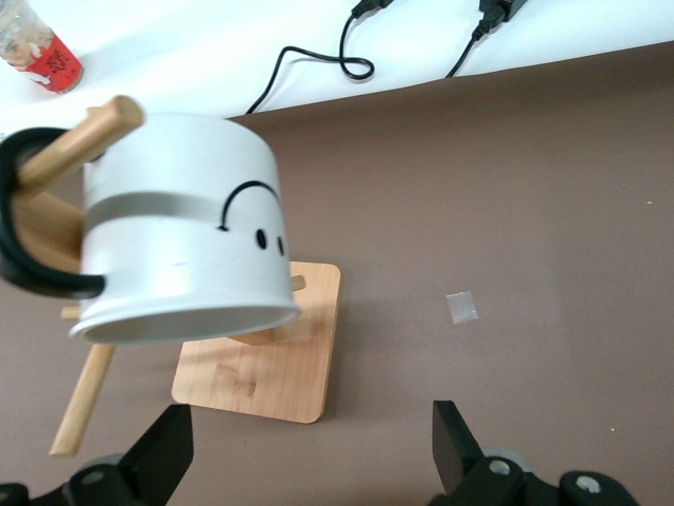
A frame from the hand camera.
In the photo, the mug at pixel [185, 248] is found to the left of the gripper.
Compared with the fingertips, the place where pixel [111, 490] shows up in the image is lower.
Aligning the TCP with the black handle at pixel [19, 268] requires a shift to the left.
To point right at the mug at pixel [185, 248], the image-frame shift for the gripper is up.
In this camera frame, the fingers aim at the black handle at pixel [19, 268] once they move up.
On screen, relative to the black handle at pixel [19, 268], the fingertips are lower.
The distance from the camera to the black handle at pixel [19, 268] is 13 centimeters.
